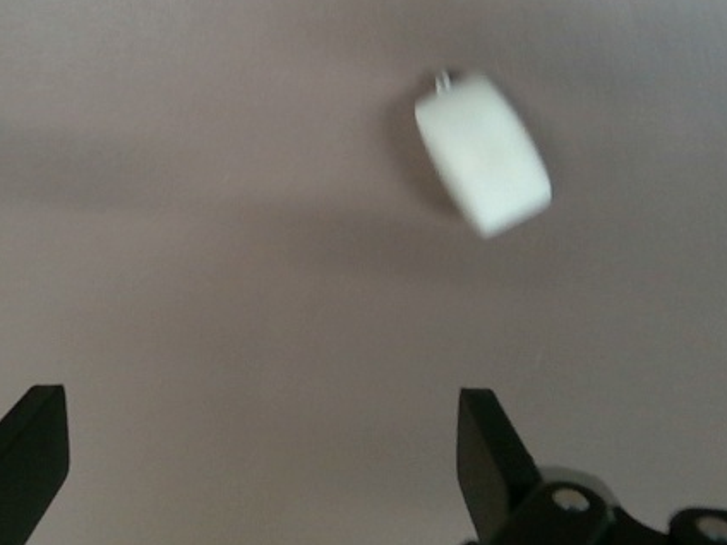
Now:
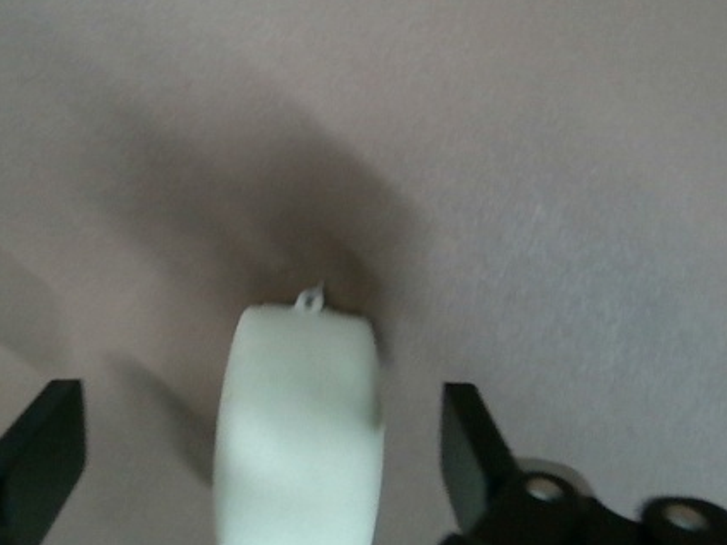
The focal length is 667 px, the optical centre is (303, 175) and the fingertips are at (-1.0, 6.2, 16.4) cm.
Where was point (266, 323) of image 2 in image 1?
[425, 106]
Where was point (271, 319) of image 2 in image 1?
[426, 103]
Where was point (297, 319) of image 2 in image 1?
[439, 95]
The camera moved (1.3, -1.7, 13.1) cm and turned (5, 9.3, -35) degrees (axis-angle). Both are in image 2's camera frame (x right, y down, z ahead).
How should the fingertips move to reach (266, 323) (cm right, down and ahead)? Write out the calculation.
Match in image 1: (425, 106)
Lens distortion: small
Corrected for the turn = (425, 106) rotated by (-5, -9.3, 35) degrees = (322, 211)
Disparity in y = 211 - 323 = -112 px
Pixels from centre = 211 - 175 = 36 px
Depth = (focal length · move down - pixels from centre · move ahead) / disparity = (667 · (-1.7) - 36 · 13.1) / (-112) = (-1133.9 - 471.6) / (-112) = -1605.5 / (-112) = 14.3 cm
Right of the camera = (x - centre x) · depth / focal length = (266 - 303) · 14.3 / 667 = -0.8 cm
Down from the camera = (y - centre y) · depth / focal length = (323 - 175) · 14.3 / 667 = 3.2 cm
Offset = (right, down, depth) - fingertips = (-0.8, 3.2, 14.3) - (-1.0, 6.2, 16.4) = (0.2, -3.0, -2.1) cm
Between the fingers? no
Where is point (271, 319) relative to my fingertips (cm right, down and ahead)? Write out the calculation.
Match in image 1: (426, 103)
Lens distortion: small
Corrected for the turn = (426, 103) rotated by (-5, -9.3, 35) degrees = (324, 209)
Disparity in y = 209 - 319 = -110 px
Pixels from centre = 209 - 175 = 34 px
Depth = (focal length · move down - pixels from centre · move ahead) / disparity = (667 · (-1.7) - 34 · 13.1) / (-110) = (-1133.9 - 445.4) / (-110) = -1579.3 / (-110) = 14.4 cm
Right of the camera = (x - centre x) · depth / focal length = (271 - 303) · 14.4 / 667 = -0.7 cm
Down from the camera = (y - centre y) · depth / focal length = (319 - 175) · 14.4 / 667 = 3.1 cm
Offset = (right, down, depth) - fingertips = (-0.7, 3.1, 14.4) - (-1.0, 6.2, 16.4) = (0.3, -3.1, -2.0) cm
Between the fingers? no
